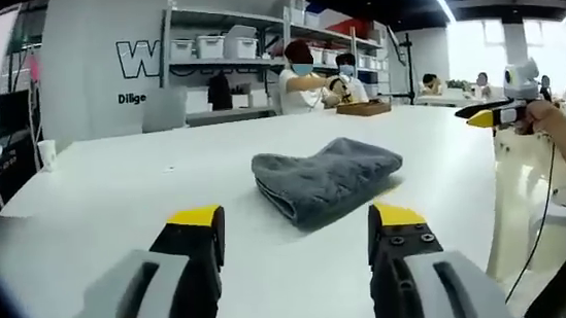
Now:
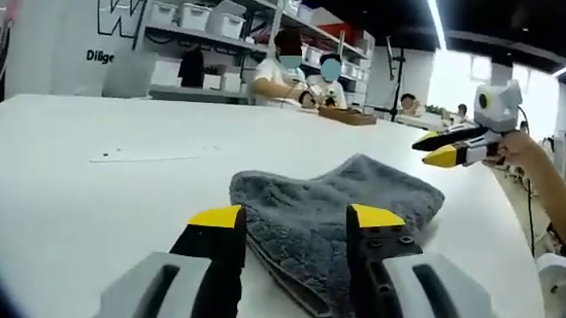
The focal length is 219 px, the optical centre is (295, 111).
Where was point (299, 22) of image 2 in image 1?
[308, 29]
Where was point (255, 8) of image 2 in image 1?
[264, 26]
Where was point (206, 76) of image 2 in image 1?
[234, 97]
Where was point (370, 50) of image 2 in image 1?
[384, 39]
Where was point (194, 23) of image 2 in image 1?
[211, 52]
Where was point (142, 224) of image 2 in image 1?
[206, 194]
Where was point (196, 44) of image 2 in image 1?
[218, 70]
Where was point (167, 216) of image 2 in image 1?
[220, 189]
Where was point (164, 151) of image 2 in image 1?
[212, 159]
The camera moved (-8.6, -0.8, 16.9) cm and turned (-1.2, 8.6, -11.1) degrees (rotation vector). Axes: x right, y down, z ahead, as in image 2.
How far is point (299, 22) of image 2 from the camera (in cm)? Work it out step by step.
Match in image 1: (308, 29)
Lens distortion: too large to triangulate
Depth ≈ 288.9 cm
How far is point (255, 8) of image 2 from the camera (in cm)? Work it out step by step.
Match in image 1: (264, 26)
Lens distortion: too large to triangulate
Depth ≈ 265.1 cm
